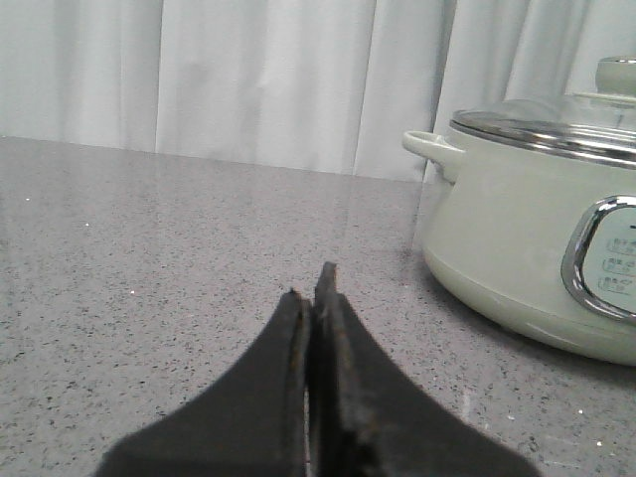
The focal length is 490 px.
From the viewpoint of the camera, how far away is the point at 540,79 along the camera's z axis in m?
0.747

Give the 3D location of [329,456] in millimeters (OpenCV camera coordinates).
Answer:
(2, 35, 72)

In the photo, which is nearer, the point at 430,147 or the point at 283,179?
the point at 430,147

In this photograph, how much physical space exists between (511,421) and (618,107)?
0.743 feet

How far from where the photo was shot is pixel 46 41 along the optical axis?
70.9cm

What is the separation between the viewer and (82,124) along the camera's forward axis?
2.472ft

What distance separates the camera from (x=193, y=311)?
326 millimetres

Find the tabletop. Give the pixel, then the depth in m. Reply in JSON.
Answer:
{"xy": [150, 268], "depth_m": 0.381}

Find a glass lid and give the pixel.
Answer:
[556,118]

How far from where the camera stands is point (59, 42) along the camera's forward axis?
2.328ft

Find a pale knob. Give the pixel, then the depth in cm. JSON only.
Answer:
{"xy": [618, 75], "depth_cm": 34.6}

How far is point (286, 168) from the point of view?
2.565ft

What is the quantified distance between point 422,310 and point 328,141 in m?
0.454

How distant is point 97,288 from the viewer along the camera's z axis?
1.127 ft

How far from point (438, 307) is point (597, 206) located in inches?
5.41

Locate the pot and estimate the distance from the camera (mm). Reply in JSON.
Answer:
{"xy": [527, 238], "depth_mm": 303}

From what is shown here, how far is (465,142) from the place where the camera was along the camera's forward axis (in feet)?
1.136

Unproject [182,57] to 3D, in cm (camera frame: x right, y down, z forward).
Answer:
(-20.0, -23.3, 71.8)

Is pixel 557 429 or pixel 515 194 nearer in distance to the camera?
pixel 557 429

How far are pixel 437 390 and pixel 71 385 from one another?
0.634 ft

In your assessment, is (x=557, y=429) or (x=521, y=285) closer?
(x=557, y=429)
